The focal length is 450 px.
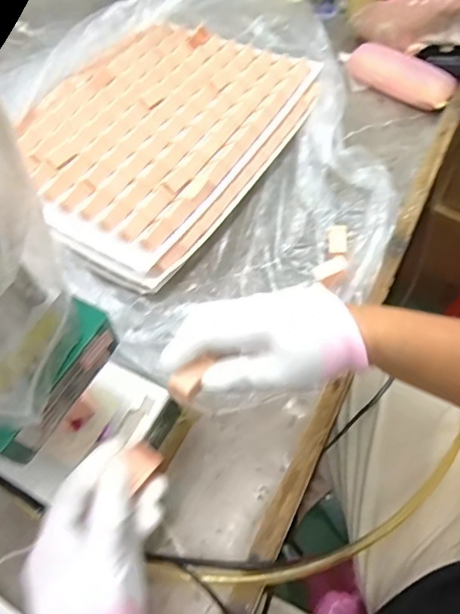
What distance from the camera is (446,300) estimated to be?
1077mm

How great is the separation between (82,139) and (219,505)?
0.443 meters

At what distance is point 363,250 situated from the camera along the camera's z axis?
0.452 meters

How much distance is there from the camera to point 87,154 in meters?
0.542

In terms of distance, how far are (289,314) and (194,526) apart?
20.6 cm

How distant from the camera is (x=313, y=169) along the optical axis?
54.6 cm

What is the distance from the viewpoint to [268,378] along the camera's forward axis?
303mm

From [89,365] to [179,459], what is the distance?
176 mm

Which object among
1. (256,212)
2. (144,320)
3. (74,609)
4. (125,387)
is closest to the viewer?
(74,609)

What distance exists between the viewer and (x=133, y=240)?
0.482m

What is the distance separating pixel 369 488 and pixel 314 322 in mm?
286

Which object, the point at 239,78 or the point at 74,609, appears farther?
the point at 239,78

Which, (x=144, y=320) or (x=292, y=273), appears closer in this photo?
(x=144, y=320)

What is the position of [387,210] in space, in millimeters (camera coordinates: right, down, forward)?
(166, -101, 476)

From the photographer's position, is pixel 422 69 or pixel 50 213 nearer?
pixel 50 213

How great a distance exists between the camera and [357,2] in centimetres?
75.8

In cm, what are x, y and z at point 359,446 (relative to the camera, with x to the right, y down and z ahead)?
(14.5, 15.6, 50.7)

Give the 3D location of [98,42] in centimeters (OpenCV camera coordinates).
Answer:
(-18.0, -36.1, 61.8)

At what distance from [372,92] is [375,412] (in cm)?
45.0

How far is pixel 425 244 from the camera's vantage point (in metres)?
0.996

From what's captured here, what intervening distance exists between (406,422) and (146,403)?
288 mm

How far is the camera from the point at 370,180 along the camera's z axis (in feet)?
1.831

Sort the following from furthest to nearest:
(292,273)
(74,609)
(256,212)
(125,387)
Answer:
(256,212), (292,273), (125,387), (74,609)
